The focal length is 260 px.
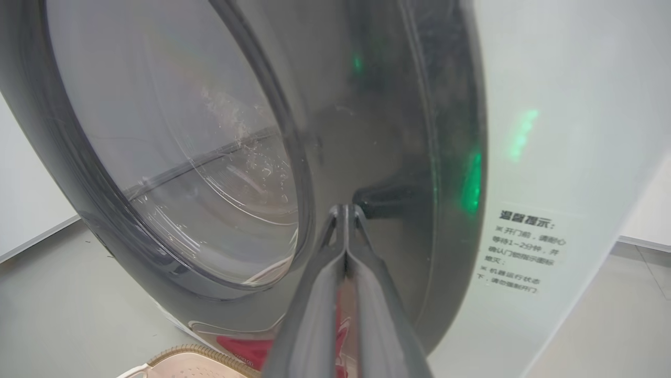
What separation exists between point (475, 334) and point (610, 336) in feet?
1.97

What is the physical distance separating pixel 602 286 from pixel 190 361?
35.01 inches

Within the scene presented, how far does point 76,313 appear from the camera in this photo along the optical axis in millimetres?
624

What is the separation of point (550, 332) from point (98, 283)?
98.8cm

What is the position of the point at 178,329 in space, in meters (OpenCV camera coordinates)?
(-0.352, 0.273, 0.573)

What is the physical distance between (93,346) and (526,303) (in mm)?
805

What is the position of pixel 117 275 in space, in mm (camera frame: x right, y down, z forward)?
(-631, 194, 732)

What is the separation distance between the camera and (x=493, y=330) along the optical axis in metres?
0.16

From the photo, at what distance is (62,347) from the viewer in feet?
1.79

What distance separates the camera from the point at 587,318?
52.2 centimetres

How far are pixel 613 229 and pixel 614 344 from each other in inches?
24.81

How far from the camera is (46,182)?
0.77 m

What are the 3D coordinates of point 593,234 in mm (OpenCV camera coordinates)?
(111, 11, 104)

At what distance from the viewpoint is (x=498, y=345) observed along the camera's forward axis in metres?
0.16

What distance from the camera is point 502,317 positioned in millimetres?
149

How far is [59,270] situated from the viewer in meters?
0.76

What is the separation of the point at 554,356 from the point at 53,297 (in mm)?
1217

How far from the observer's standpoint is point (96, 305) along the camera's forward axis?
2.115ft
